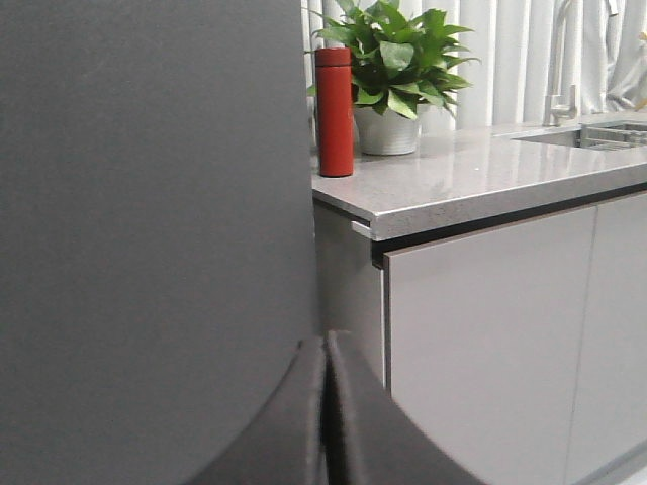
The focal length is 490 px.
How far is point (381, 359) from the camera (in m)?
0.810
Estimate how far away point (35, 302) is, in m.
0.489
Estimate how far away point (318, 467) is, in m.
0.070
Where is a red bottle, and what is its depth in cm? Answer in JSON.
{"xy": [331, 61], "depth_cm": 88.8}
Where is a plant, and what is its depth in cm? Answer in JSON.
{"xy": [402, 58], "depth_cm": 98.6}
